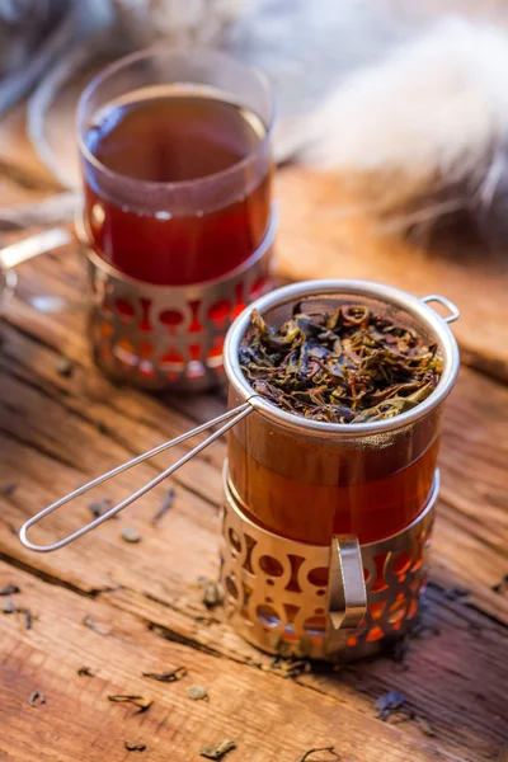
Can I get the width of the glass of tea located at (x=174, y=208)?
approximately 7.0 cm
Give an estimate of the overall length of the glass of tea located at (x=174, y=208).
approximately 12.5 cm
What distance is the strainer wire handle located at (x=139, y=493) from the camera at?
approximately 47.2 cm
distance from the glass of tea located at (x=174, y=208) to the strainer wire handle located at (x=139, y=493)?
approximately 14.8 cm
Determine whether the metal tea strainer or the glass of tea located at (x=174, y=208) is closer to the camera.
the metal tea strainer
